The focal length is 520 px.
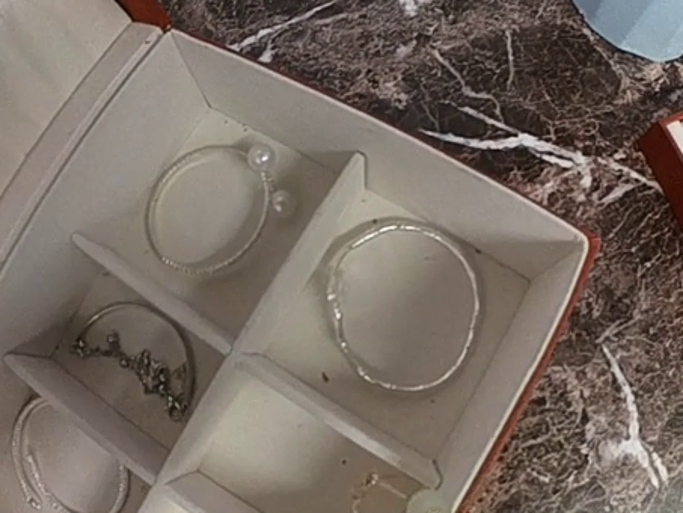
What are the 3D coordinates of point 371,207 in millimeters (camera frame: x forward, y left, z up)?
(210, -12, 20)

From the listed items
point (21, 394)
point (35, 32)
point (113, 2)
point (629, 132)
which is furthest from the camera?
point (629, 132)

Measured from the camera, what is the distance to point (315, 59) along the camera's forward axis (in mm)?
238

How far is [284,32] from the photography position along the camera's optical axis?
0.244 metres

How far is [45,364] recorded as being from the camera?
0.627ft

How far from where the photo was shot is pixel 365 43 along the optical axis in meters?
0.240

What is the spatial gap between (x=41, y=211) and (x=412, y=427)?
15.9cm

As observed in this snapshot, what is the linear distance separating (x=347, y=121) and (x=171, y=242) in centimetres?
9.5

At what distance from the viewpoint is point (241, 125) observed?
222 mm

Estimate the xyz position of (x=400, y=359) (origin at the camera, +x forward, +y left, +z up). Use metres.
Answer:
(0.195, -0.022, -0.040)

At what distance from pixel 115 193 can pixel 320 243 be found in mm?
86

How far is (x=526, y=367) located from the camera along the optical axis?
0.142 meters

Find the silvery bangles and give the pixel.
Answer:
[330, 302]

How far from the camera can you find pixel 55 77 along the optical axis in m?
0.162

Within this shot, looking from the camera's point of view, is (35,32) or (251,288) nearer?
(35,32)

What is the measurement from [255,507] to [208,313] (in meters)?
0.080

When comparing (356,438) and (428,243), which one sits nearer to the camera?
(356,438)

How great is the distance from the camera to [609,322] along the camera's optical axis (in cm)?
20.1
